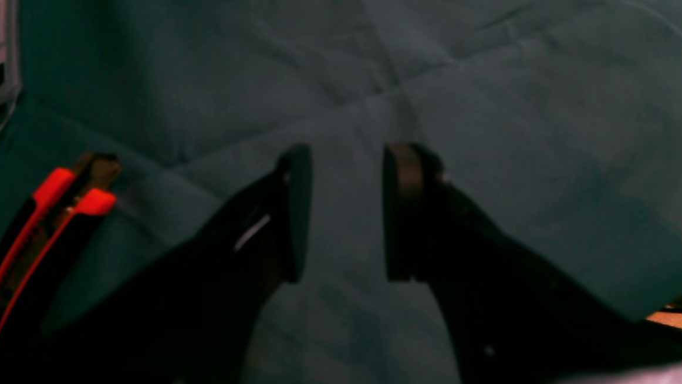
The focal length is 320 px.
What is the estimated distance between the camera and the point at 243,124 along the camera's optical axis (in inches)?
7.41

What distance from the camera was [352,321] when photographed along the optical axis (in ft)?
0.554

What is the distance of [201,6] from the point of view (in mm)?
201

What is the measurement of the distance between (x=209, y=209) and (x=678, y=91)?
283 millimetres

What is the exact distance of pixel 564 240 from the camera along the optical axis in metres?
0.168

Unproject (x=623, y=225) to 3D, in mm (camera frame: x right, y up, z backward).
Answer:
(157, -18, -167)

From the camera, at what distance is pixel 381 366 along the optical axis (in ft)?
0.541

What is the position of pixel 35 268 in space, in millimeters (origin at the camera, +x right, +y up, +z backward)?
(-159, -40, -172)

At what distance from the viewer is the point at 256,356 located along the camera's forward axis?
0.169 m

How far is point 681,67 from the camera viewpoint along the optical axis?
17.8 centimetres

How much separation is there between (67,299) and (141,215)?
0.060 meters

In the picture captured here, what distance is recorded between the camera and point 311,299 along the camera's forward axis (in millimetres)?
172

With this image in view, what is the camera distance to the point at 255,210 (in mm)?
82

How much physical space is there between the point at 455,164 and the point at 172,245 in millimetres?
164

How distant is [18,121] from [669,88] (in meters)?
0.388

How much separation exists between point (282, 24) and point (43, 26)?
15.0 cm

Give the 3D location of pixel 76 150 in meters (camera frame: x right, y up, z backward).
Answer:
(-0.154, 0.024, -0.193)

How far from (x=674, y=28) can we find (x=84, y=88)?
0.360 m
